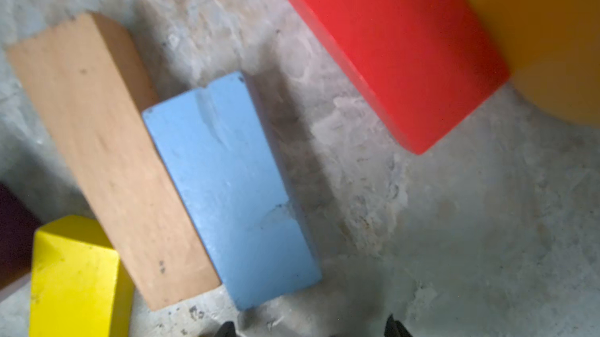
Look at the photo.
Query: real length of the blue block located at x=207, y=128? No need to be exact. Reply in plain English.
Result: Probably 0.06 metres.
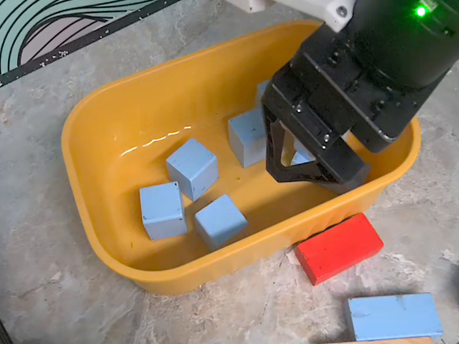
Query: real length of the blue brick located at x=388, y=316? No need to be exact. Reply in plain English.
Result: Probably 0.06 metres.
